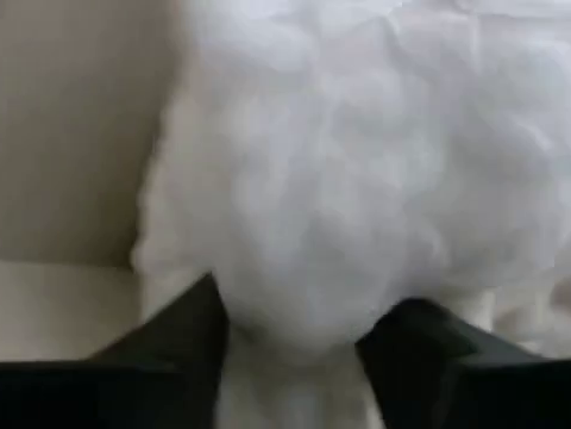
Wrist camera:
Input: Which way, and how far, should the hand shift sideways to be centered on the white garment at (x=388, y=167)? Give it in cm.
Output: Right by 1.7 centimeters.
